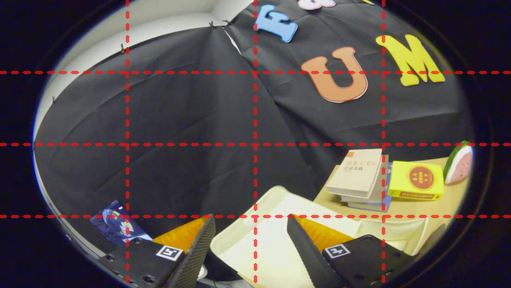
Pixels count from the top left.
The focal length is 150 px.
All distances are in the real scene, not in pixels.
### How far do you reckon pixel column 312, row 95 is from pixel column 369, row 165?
Approx. 519 millimetres.

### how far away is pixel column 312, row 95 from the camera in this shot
Approx. 747 millimetres.

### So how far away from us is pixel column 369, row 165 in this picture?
Approx. 433 millimetres.

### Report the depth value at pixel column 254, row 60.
Approx. 853 millimetres.

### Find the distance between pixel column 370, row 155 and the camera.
Approx. 483 millimetres.

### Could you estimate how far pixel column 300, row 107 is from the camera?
Approx. 822 millimetres.

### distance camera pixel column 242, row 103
Approx. 854 millimetres.

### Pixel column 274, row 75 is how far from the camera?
Approx. 828 millimetres.

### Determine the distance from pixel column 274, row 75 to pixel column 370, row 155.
Approx. 735 millimetres.

